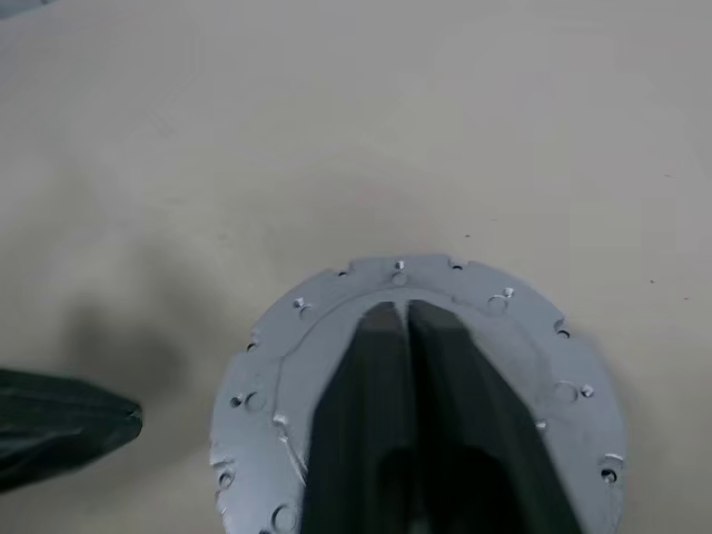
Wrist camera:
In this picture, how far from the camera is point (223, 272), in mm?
Point (223, 272) sits about 176 mm away.
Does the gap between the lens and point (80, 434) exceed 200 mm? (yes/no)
no
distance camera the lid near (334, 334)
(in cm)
Around 10.2 cm.
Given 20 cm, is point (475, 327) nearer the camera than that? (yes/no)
yes
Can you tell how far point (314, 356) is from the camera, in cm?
That's 9.9 cm.
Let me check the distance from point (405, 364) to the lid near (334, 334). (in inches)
Around 1.3 in.
